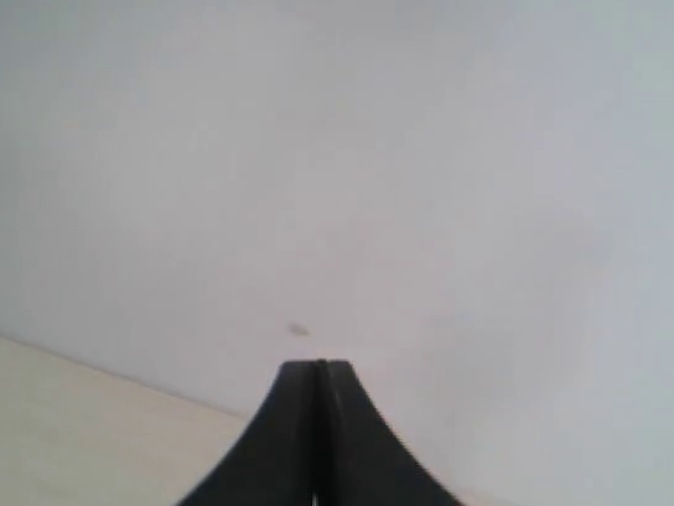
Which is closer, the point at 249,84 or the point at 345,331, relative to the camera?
the point at 249,84

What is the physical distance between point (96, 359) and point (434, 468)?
17.24 inches

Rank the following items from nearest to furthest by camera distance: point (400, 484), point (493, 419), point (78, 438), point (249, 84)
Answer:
point (400, 484), point (78, 438), point (249, 84), point (493, 419)

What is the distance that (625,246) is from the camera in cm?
73.0

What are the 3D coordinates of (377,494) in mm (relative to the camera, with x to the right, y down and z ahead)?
(5, 28, 73)

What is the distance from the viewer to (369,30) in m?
0.613

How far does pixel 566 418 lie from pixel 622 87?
408mm

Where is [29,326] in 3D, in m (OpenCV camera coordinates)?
(-0.335, 0.080, 0.658)

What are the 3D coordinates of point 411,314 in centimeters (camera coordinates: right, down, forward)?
(8.8, 7.2, 72.0)

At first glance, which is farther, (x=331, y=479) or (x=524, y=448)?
(x=524, y=448)

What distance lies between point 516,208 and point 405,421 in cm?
29.1

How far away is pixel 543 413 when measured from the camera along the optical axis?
790mm

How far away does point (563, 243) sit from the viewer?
718 mm

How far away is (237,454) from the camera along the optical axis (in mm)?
82

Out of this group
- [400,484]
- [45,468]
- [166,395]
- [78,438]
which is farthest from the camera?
[166,395]

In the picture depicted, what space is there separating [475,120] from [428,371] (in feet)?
0.986

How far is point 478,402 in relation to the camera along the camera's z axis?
0.771 m

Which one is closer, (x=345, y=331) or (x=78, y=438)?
(x=78, y=438)

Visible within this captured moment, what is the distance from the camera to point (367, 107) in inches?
25.06

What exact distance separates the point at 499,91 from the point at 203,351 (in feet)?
1.422

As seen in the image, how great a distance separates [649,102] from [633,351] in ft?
0.997

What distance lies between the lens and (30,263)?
2.093 feet

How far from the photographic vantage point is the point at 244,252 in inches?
26.29
